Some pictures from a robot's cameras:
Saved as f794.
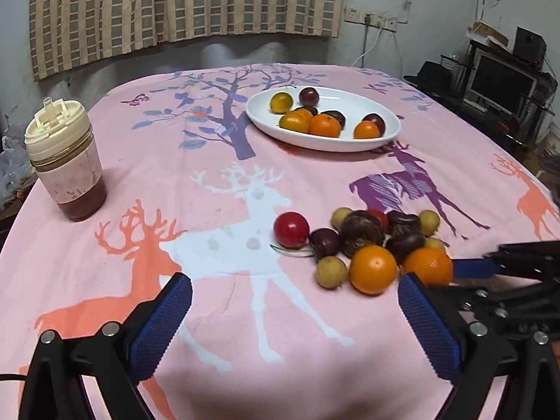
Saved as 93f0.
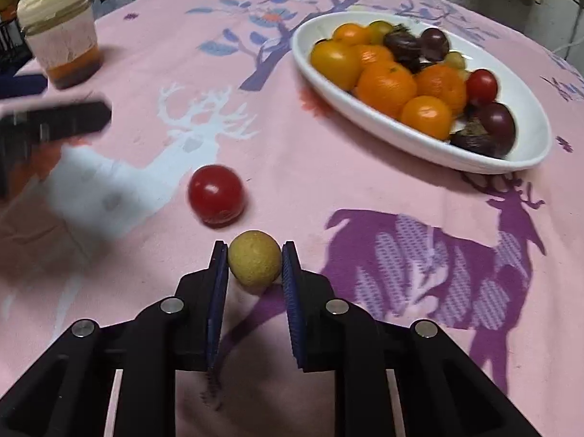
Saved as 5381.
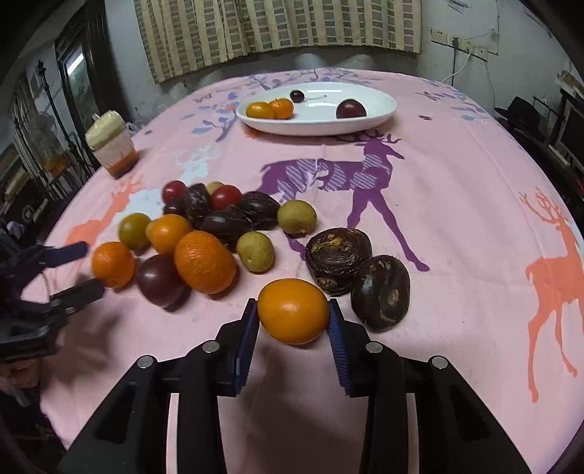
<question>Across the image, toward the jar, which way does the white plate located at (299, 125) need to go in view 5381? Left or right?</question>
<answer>left</answer>
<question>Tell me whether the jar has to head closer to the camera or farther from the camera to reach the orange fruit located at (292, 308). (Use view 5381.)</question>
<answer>closer</answer>
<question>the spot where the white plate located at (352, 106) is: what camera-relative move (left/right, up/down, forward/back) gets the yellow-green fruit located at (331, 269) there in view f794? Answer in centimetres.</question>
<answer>right 8.7 cm, up 24.0 cm, forward 28.9 cm</answer>
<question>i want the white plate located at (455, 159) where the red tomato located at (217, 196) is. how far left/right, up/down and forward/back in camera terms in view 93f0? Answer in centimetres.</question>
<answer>left 13.1 cm, down 1.9 cm, forward 0.4 cm</answer>
